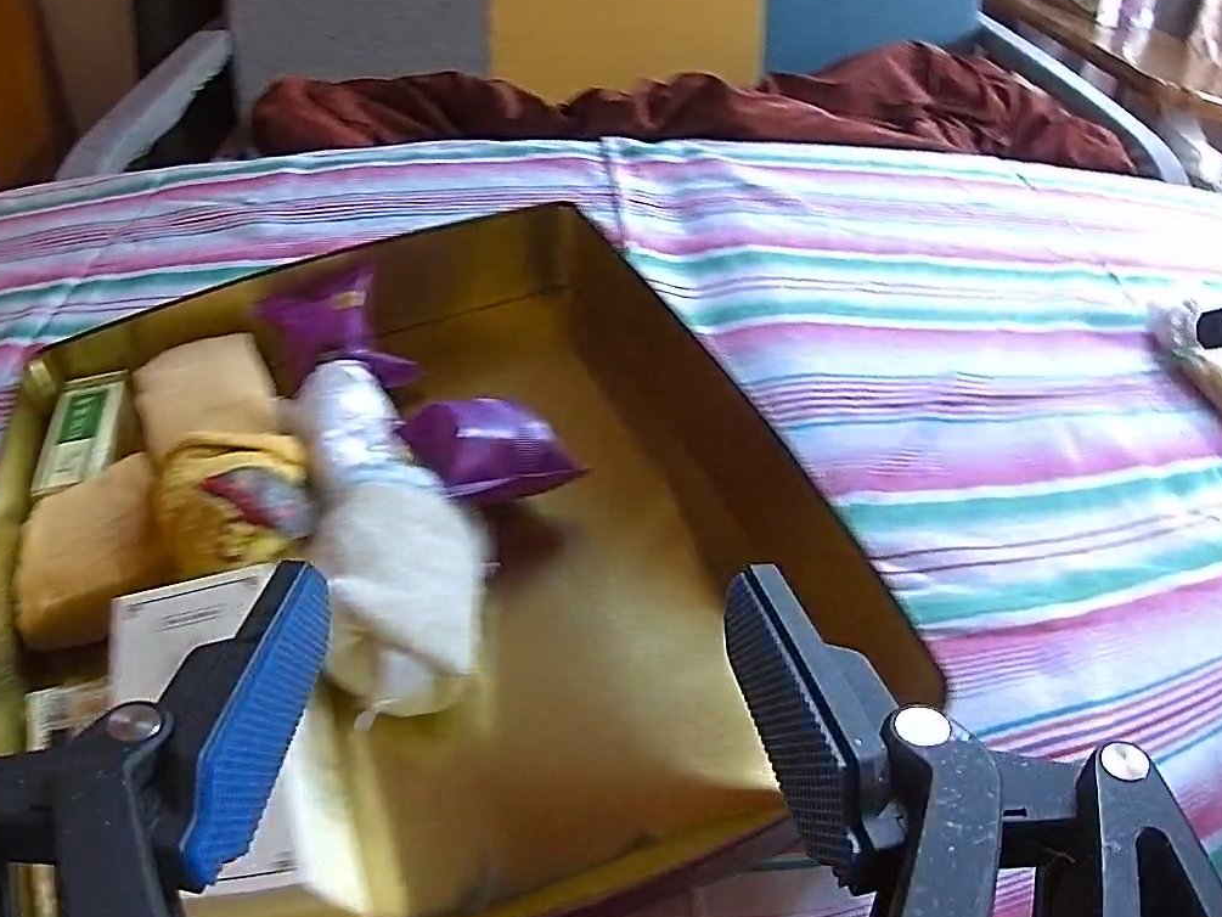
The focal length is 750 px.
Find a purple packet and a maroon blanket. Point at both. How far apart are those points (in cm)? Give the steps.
Purple packet: pixel (491, 449), depth ~ 25.8 cm
Maroon blanket: pixel (910, 97), depth ~ 62.4 cm
Gap across the image ~ 48.9 cm
Depth gap = 62.4 - 25.8 = 36.6 cm
Straight-line distance = sqrt(gap across the image**2 + depth gap**2) = sqrt(48.9**2 + 36.6**2) = 61.1 cm
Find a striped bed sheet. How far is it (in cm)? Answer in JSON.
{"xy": [938, 322], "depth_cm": 36.1}
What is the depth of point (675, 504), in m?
0.282
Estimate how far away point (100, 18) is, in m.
1.144
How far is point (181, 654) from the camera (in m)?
0.180
